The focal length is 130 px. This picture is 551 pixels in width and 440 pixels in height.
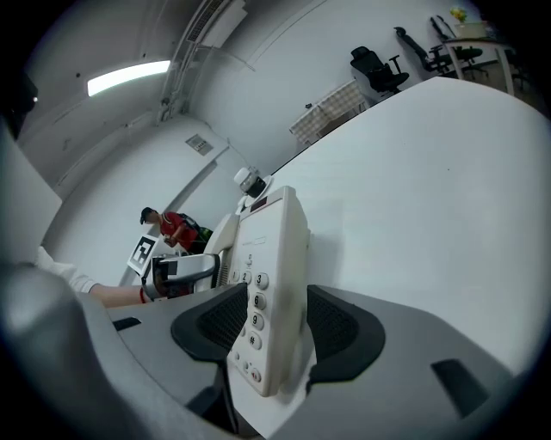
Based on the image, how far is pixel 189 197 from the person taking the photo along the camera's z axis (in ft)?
7.208

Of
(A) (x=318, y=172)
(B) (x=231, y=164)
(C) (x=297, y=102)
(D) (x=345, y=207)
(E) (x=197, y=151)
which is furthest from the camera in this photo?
(B) (x=231, y=164)

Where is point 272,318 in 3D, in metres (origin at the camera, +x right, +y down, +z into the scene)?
(-0.003, 0.079, 0.089)

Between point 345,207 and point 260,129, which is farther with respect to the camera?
point 260,129

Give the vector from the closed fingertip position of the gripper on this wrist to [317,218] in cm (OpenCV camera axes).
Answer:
(6.7, -5.4, 7.5)

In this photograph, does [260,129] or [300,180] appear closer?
[300,180]

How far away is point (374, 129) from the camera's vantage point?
186mm

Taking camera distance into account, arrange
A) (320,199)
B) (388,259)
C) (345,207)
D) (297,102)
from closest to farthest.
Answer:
1. (388,259)
2. (345,207)
3. (320,199)
4. (297,102)

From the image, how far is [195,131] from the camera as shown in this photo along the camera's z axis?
2.462 m

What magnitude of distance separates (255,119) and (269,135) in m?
0.493

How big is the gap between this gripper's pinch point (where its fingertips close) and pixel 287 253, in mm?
30

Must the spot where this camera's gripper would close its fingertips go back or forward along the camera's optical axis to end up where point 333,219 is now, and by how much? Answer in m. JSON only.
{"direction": "forward", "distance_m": 0.052}

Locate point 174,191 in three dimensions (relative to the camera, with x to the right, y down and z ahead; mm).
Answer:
(-1808, -507, 1954)

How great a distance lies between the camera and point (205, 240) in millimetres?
1770

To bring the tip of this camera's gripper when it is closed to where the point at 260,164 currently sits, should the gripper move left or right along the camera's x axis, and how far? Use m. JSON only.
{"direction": "left", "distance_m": 0.406}

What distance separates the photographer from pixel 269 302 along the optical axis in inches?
3.82

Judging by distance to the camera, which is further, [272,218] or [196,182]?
[196,182]

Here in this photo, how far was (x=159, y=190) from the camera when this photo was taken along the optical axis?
1780 mm

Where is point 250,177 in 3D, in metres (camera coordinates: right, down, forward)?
(-0.084, -0.143, 0.425)

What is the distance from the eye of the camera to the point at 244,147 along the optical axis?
3044 millimetres

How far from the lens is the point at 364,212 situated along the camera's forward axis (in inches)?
5.07

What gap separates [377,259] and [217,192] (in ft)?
9.549

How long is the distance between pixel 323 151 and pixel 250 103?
3037 millimetres

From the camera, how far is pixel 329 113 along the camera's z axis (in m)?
1.228

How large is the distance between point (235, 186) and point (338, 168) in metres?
2.994

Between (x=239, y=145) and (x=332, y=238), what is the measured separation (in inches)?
142.36

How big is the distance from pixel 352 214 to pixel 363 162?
0.321ft
